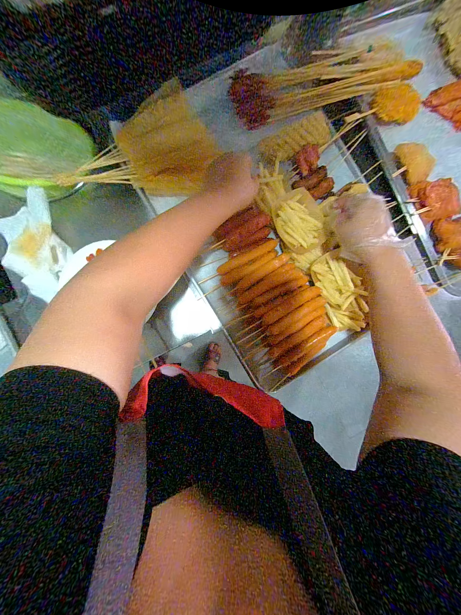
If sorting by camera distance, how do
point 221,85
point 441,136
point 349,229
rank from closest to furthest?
point 349,229 → point 221,85 → point 441,136

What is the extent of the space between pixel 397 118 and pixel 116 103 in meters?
0.541

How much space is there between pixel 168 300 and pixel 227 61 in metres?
0.460

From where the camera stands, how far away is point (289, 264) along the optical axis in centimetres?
38.0

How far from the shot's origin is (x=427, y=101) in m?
0.440

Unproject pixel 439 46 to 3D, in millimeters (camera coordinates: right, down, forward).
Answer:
(437, -545, 418)

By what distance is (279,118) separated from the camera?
0.407m

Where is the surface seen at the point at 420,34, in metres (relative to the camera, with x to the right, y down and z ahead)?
(0.401, -0.575, 0.422)

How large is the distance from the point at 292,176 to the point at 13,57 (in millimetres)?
422

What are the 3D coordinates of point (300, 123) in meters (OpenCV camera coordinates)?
(0.141, -0.370, 0.403)

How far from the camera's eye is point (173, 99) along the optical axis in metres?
0.367

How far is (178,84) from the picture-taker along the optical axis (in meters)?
0.359

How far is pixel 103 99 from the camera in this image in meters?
0.316

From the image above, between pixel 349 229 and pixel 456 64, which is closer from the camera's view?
pixel 349 229

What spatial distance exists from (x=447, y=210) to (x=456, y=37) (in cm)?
35.4

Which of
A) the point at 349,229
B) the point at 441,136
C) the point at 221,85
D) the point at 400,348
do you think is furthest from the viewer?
the point at 441,136

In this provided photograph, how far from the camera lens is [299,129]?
0.400 meters

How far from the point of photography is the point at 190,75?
0.360 m

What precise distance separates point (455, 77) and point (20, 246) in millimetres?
967

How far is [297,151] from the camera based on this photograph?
38.9 cm

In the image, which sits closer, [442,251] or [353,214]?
[353,214]

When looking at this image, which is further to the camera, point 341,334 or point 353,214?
point 341,334

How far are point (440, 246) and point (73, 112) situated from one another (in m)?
0.687
